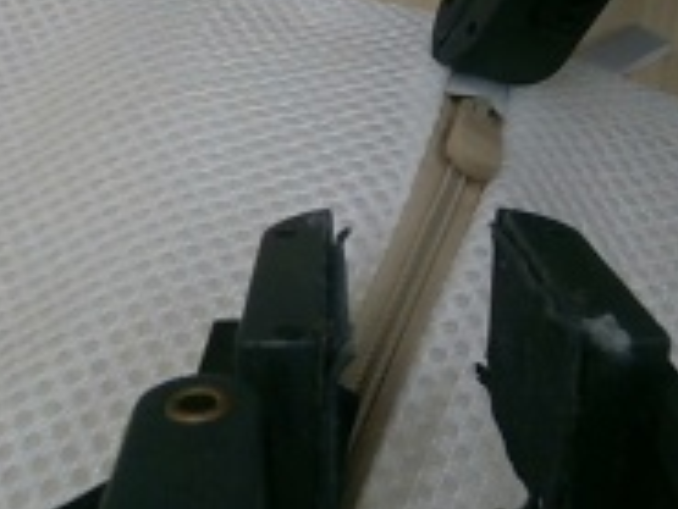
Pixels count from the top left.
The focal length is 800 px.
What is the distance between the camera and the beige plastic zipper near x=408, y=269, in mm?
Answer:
151
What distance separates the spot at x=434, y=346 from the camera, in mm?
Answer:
139
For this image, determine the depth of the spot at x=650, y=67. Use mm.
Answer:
192
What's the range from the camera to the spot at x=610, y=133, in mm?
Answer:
169
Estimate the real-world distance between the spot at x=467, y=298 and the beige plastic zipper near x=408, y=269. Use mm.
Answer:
12
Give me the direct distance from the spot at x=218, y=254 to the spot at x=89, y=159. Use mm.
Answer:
34
